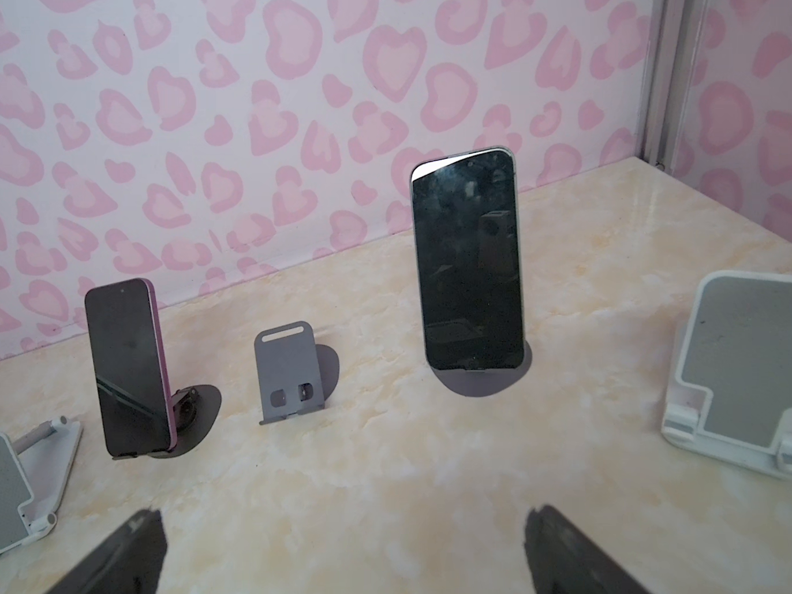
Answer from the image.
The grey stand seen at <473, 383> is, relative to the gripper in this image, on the right.
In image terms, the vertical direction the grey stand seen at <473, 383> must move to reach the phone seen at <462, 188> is up.
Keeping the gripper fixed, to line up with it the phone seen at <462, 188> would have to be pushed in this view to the left.
